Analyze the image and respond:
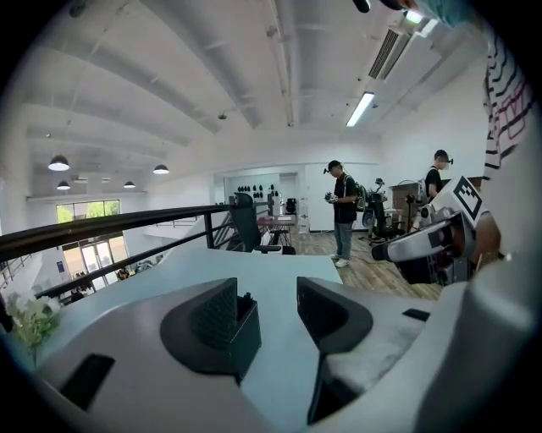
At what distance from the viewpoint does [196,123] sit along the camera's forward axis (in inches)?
131.14

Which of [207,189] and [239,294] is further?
[207,189]

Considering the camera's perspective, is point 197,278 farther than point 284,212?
No

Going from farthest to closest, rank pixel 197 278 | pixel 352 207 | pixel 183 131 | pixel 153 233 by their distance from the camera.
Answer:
pixel 153 233
pixel 183 131
pixel 352 207
pixel 197 278

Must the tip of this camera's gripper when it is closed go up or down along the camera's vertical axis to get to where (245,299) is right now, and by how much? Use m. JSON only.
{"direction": "down", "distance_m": 0.081}

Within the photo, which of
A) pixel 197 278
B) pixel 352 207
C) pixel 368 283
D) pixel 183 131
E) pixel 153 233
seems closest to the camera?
pixel 197 278

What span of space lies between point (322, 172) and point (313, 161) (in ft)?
1.447

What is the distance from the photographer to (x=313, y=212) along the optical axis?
4.005m

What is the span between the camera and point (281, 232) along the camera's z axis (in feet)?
5.411

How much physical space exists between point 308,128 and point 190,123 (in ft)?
12.758

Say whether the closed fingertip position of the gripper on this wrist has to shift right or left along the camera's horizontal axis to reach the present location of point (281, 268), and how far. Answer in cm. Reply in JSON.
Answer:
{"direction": "right", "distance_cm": 3.9}

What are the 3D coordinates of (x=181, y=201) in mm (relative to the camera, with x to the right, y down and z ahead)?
(-3881, -629, 4940)

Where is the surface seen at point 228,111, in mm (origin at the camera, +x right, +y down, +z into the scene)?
(-1019, -2544, 2504)

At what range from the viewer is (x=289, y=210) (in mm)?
5831

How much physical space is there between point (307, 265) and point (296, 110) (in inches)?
161.53

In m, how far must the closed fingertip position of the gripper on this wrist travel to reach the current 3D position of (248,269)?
0.462

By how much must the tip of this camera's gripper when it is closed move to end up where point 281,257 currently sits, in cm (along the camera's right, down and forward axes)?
(4.9, 15.8, 52.2)

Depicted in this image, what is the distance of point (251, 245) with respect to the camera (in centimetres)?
136.8

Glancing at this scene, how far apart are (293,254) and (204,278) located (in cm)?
114.6

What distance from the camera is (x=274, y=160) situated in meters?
4.040

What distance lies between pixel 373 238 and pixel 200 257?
12.365 feet

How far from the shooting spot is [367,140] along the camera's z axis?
325.7cm

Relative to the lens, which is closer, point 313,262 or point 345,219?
point 313,262

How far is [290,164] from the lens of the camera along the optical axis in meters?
3.968

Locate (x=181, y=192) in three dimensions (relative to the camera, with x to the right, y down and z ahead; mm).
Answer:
(-3874, -1036, 4901)

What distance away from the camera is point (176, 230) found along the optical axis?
16.399 ft

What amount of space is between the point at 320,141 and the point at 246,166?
2600mm
